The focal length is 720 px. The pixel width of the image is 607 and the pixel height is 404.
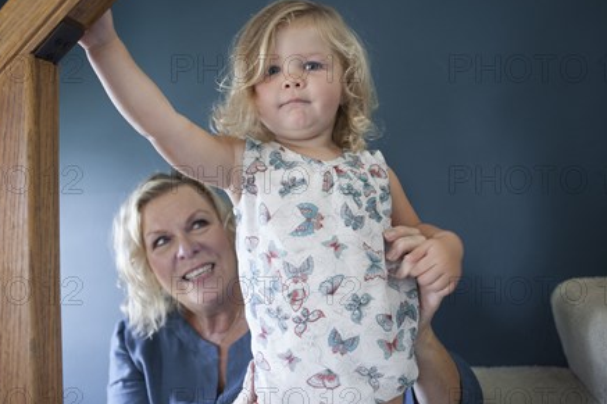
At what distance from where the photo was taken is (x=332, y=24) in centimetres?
110

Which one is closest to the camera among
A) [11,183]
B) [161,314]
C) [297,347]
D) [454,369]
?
[11,183]

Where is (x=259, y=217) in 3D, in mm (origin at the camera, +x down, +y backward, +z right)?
(22, -1041, -64)

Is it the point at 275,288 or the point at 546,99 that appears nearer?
the point at 275,288

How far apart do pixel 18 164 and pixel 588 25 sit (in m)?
1.56

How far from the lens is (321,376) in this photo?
1.01 metres

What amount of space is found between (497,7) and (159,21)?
0.86 metres

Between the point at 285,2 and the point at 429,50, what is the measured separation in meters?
0.78

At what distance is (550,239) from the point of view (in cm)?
182

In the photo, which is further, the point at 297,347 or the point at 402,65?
the point at 402,65

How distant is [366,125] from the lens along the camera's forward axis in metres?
1.20

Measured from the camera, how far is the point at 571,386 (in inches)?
64.0

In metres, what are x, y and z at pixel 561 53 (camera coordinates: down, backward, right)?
(-0.37, -1.79, 0.64)

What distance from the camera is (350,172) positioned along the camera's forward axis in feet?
3.57

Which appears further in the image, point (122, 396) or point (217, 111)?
point (122, 396)

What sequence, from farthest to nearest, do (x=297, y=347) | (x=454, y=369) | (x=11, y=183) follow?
(x=454, y=369)
(x=297, y=347)
(x=11, y=183)

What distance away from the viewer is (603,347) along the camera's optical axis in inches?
55.1

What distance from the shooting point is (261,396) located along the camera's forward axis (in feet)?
3.46

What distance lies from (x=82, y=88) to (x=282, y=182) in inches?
42.4

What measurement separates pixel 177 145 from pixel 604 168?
4.20 ft

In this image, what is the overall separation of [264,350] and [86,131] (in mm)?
1103

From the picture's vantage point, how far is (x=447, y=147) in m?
1.81

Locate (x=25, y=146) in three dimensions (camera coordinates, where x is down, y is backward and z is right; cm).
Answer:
(-5, -61, -24)
